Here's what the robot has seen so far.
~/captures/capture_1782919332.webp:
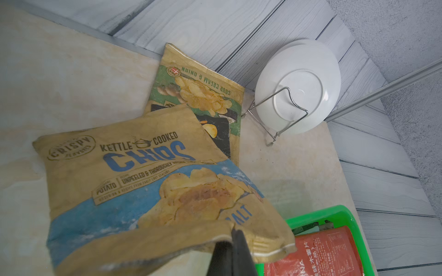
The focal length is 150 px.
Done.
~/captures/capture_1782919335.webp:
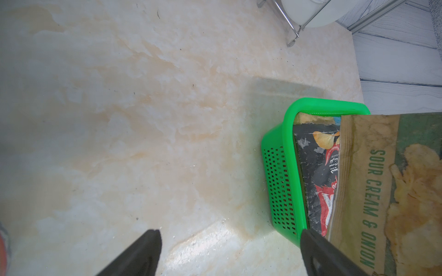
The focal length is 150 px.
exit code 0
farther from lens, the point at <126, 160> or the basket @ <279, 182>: The basket @ <279, 182>
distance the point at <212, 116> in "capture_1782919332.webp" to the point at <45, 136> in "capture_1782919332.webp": 25 centimeters
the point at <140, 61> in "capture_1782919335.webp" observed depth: 21 centimeters
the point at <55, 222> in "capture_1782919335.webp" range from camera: 16 centimeters
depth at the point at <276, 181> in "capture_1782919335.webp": 27 centimeters
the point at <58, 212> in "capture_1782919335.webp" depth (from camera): 16 centimeters
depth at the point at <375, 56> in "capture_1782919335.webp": 66 centimeters
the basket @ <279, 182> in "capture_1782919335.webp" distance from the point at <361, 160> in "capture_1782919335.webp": 12 centimeters
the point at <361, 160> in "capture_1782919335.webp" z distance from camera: 23 centimeters
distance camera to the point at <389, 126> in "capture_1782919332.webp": 63 centimeters
